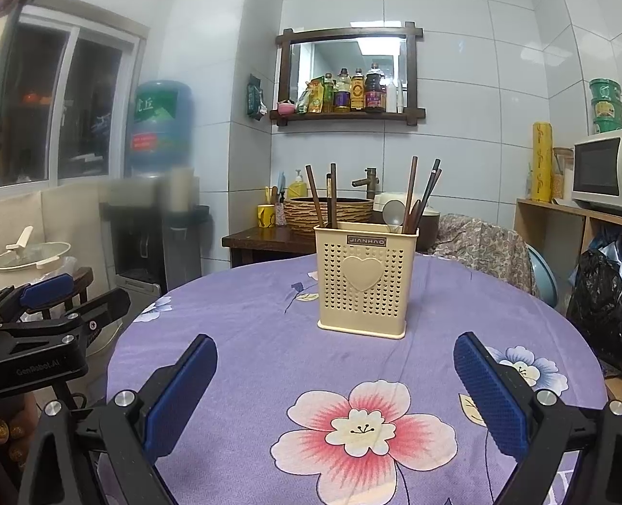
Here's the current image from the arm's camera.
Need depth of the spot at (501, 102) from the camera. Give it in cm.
I'd say 110.3 centimetres.
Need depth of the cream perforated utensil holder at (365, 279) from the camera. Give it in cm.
I'd say 39.8 centimetres.
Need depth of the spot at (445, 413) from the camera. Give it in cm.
I'd say 24.8 centimetres.
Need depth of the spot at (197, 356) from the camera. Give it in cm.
I'd say 9.4 centimetres.
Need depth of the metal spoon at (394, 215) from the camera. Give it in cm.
I'd say 42.4 centimetres.
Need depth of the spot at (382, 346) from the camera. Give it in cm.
I'd say 38.6 centimetres.
